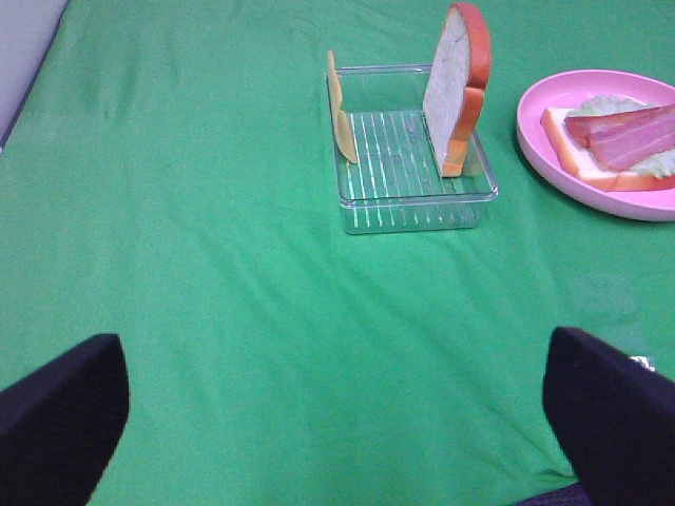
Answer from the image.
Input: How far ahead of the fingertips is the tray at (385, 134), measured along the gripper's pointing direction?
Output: Roughly 44.4 cm.
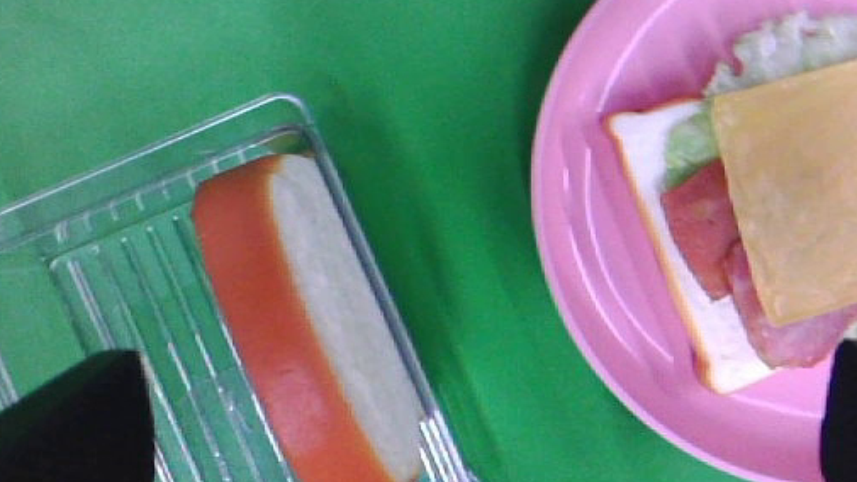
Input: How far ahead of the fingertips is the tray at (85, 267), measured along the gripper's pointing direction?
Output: Roughly 19.6 cm.
